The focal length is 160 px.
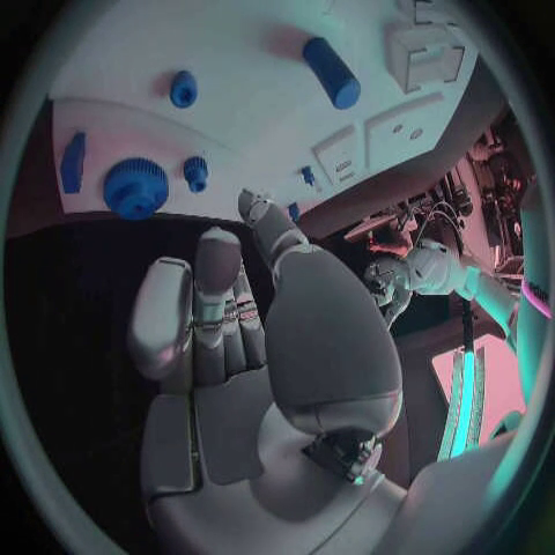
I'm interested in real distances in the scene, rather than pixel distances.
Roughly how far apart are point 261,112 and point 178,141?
0.220 feet

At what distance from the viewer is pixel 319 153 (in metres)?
0.152

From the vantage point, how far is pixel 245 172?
161mm

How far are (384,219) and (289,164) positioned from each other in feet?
5.247

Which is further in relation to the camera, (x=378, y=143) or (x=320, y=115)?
(x=378, y=143)

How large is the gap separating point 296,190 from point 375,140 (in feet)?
0.436

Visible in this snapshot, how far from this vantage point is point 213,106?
0.250 ft

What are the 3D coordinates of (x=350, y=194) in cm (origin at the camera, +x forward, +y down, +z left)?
(31.7, -15.2, -17.9)

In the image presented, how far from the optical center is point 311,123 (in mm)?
115

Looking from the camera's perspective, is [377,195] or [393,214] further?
[393,214]

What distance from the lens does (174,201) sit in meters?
0.155

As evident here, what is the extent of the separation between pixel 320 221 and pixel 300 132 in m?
0.350

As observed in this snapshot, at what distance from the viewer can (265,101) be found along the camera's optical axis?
0.280 feet

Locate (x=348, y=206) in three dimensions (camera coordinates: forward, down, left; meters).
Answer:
(0.393, -0.158, -0.211)

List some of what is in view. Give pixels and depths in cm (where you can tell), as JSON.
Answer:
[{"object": "blue gear", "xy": [135, 189]}, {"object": "small blue knob", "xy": [194, 174], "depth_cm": 11.4}]

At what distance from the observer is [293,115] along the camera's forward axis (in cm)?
10.3

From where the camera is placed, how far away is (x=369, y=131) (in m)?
0.130
